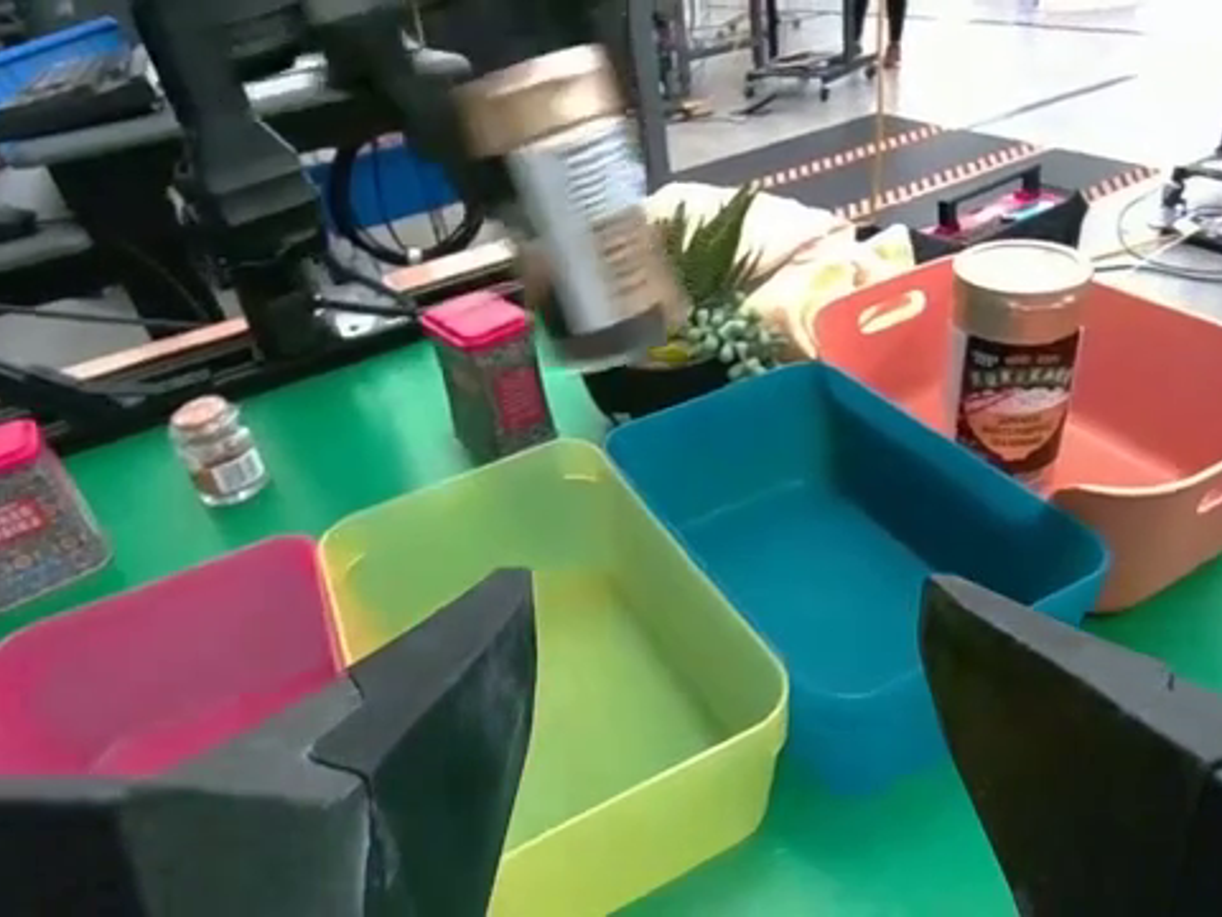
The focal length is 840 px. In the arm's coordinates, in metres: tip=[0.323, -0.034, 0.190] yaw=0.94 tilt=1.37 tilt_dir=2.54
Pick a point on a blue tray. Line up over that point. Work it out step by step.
Blue tray: at (851, 574)
Going straight down, the gripper lands: below the picture
Error right in the picture ~ 0.052 m
Error up in the picture ~ 0.217 m
Picture right, in the arm's axes = (cos(yaw), sin(yaw)) = (cos(0.94), sin(0.94)) = (0.590, 0.808)
Picture up, in the arm's axes = (-sin(yaw), cos(yaw)) = (-0.808, 0.590)
Move = error right * picture right + error up * picture up = 0.052 * (0.590, 0.808) + 0.217 * (-0.808, 0.590) = (-0.145, 0.170) m
Goal = tip + move = (0.323, -0.034) + (-0.145, 0.170) = (0.178, 0.136) m
Distance to move = sqrt((-0.145)**2 + 0.170**2) = 0.223 m
Lined up before the move (within 0.02 m)? 0.223 >= 0.02, so no
